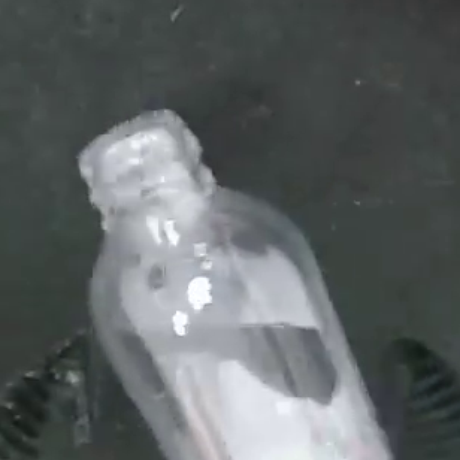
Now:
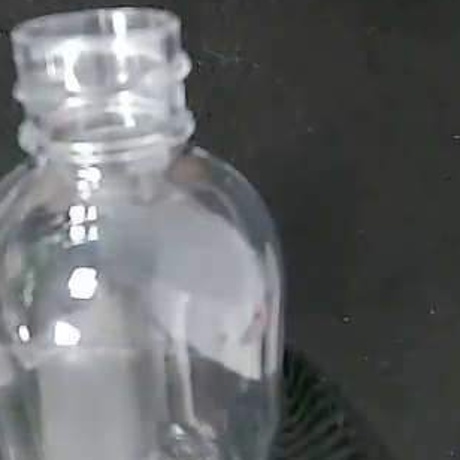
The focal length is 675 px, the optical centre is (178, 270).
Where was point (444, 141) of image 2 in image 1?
out of view
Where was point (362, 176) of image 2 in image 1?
out of view
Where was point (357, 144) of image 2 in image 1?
out of view
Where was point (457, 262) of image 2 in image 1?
out of view
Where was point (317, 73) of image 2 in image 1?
out of view
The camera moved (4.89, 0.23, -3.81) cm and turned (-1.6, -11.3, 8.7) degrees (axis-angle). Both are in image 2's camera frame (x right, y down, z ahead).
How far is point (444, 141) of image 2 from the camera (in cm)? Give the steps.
Match in image 1: out of view, so can't triangulate
Depth ≈ 17.2 cm
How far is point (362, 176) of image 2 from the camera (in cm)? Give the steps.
Match in image 1: out of view, so can't triangulate
Depth ≈ 17.5 cm
